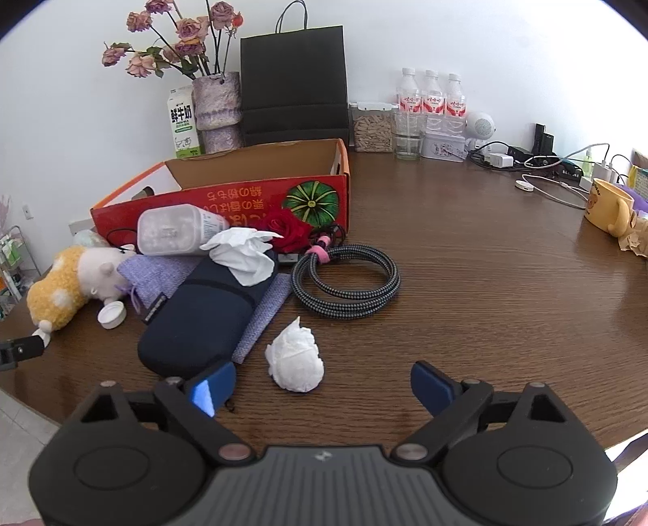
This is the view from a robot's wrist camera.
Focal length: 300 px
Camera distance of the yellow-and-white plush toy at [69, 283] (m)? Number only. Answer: 0.228
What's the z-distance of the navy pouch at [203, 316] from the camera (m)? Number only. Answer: 0.195
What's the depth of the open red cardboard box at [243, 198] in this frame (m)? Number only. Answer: 0.299
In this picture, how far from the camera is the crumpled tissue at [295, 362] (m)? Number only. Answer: 0.176
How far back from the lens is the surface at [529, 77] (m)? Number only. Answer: 0.551
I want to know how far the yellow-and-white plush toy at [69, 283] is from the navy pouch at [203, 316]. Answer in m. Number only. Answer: 0.185
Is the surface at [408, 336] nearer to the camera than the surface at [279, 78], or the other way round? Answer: surface at [408, 336]
